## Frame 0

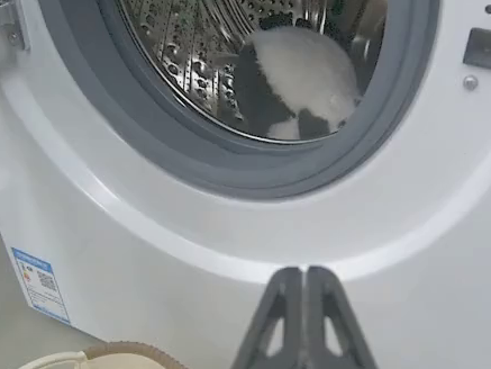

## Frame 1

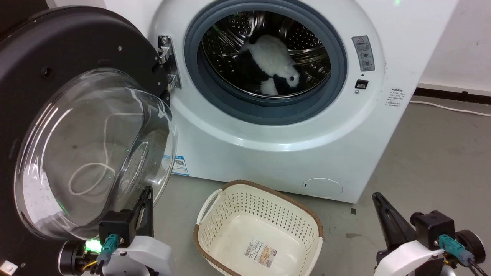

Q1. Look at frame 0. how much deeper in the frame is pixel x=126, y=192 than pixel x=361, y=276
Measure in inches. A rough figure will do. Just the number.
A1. 5

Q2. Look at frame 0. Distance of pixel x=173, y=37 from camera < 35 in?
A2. Yep.

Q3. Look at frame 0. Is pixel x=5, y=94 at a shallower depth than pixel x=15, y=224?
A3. Yep.

